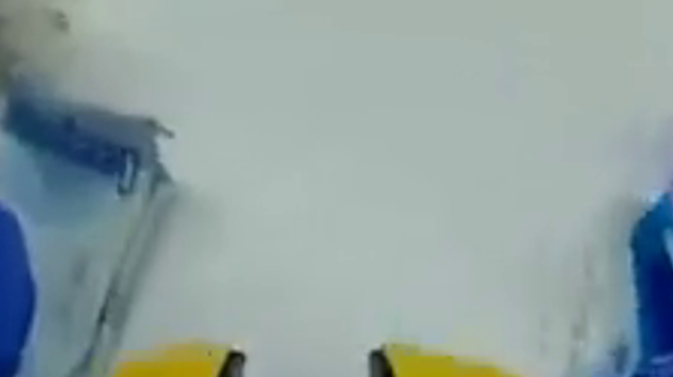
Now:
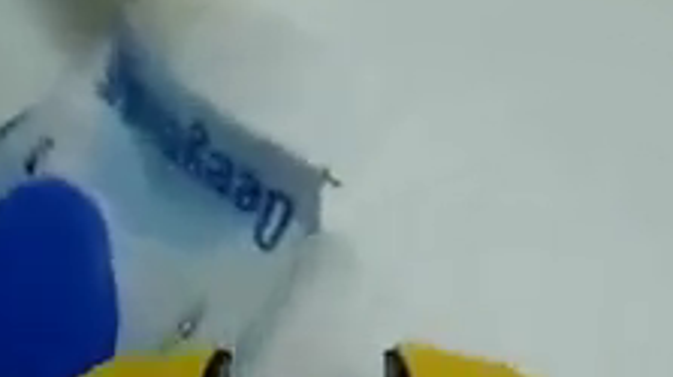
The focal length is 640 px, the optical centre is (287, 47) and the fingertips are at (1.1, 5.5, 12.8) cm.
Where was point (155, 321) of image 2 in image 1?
[60, 281]
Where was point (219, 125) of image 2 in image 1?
[83, 114]
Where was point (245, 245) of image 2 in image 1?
[112, 200]
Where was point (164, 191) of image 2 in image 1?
[56, 185]
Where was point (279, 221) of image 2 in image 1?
[131, 173]
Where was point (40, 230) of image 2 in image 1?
out of view
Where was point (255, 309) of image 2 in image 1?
[121, 246]
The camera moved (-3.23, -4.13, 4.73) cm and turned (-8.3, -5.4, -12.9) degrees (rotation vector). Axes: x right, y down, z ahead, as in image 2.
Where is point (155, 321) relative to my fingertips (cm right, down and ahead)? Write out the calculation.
In image 1: (60, 281)
Lens distortion: large, but it mostly cancels out here
With the camera's turn undone = (60, 281) rotated by (8.3, 5.4, 12.9) degrees = (99, 130)
Disparity in y = 130 - 321 = -191 px
Pixels from centre = 130 - 47 = 83 px
Depth = (focal length * move down - pixels from centre * move ahead) / disparity = (640 * (-4.13) - 83 * 4.73) / (-191) = (-2643.2 - 392.59) / (-191) = -3035.79 / (-191) = 15.9 cm
Right of the camera ≈ -3.6 cm
Down from the camera ≈ 7.4 cm
Offset = (right, down, depth) - fingertips = (-3.6, 7.4, 15.9) - (1.1, 5.5, 12.8) = (-4.7, 1.9, 3.1) cm
Between the fingers? no
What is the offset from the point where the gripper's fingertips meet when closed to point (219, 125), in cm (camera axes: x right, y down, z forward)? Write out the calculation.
In image 1: (83, 114)
Lens distortion: small
With the camera's turn undone = (83, 114) rotated by (8.3, 5.4, 12.9) degrees = (148, -18)
Disparity in y = -18 - 125 = -143 px
Pixels from centre = -18 - 47 = -65 px
Depth = (focal length * move down - pixels from centre * move ahead) / disparity = (640 * (-4.13) - (-65) * 4.73) / (-143) = (-2643.2 - (-307.45)) / (-143) = -2335.75 / (-143) = 16.3 cm
Right of the camera = (x - centre x) * depth / focal length = (219 - 287) * 16.3 / 640 = -1.7 cm
Down from the camera = (y - centre y) * depth / focal length = (125 - 47) * 16.3 / 640 = 2.0 cm
Offset = (right, down, depth) - fingertips = (-1.7, 2.0, 16.3) - (1.1, 5.5, 12.8) = (-2.8, -3.5, 3.5) cm
Between the fingers? no
